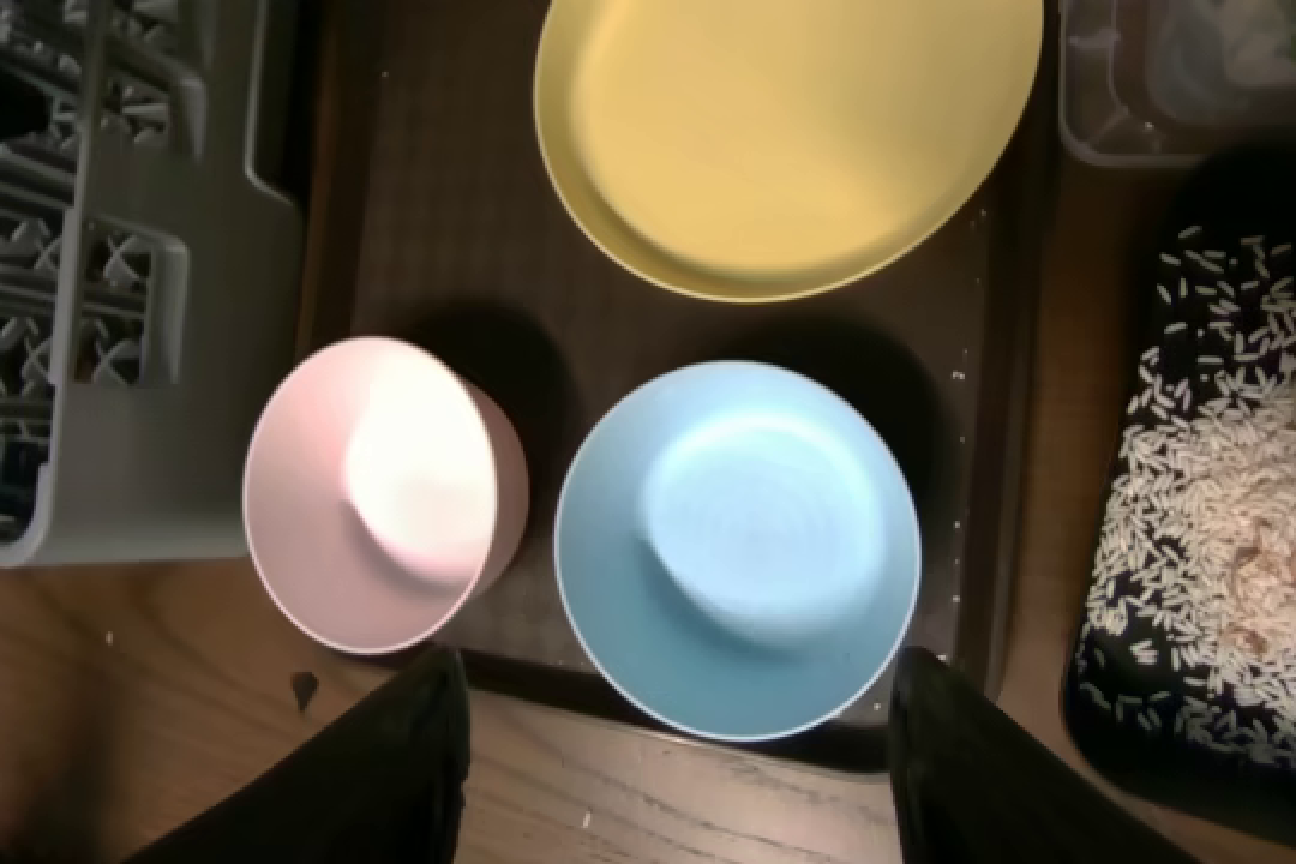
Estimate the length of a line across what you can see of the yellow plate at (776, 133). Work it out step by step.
Physical span ≈ 17.1 cm
Edges: (543, 151), (1002, 151)
Span in pixels = 1002 - 543 = 459 px
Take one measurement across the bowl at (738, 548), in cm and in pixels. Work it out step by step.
Physical span ≈ 12.3 cm
Edges: (738, 363), (738, 740)
Span in pixels = 740 - 363 = 377 px
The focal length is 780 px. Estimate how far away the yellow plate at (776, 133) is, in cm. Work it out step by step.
Distance from the camera = focal length · physical span / span in pixels = 780 · 17.1 / 459 = 29.1 cm
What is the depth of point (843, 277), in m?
0.27
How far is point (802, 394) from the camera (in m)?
0.26
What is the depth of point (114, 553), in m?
0.31
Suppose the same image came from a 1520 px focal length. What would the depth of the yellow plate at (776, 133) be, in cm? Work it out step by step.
Distance from the camera = focal length · physical span / span in pixels = 1520 · 17.1 / 459 = 56.6 cm
